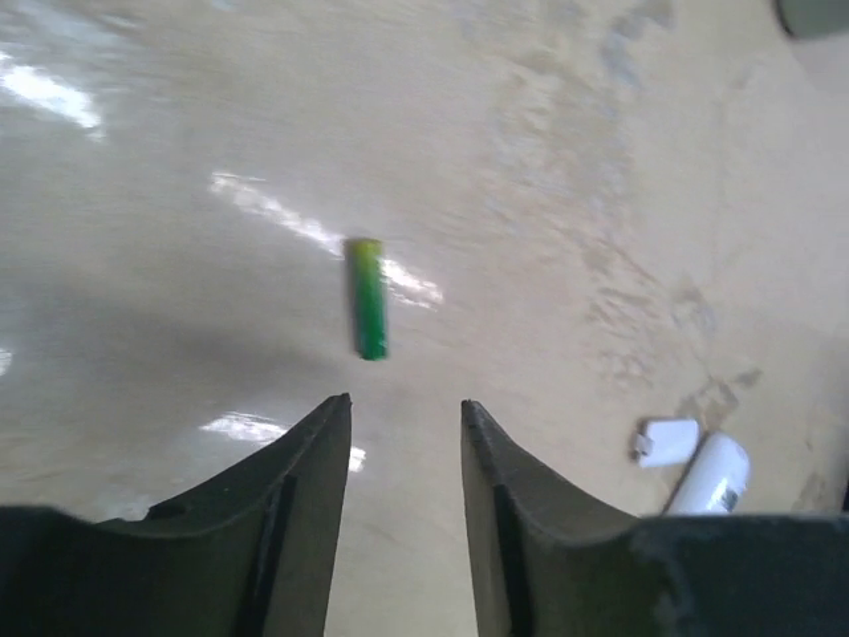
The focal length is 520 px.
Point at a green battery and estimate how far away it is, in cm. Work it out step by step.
Location: (364, 252)
Endpoints: (362, 239), (371, 360)
Apparent span = √((371 - 362)² + (360 - 239)²) = 121 px
Actual span ≈ 4.4 cm
Distance from the camera = focal length · actual span / apparent span = 520 · 4.4 / 121 = 18.9 cm
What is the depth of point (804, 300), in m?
0.366
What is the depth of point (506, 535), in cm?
6.6
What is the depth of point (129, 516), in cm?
16.3
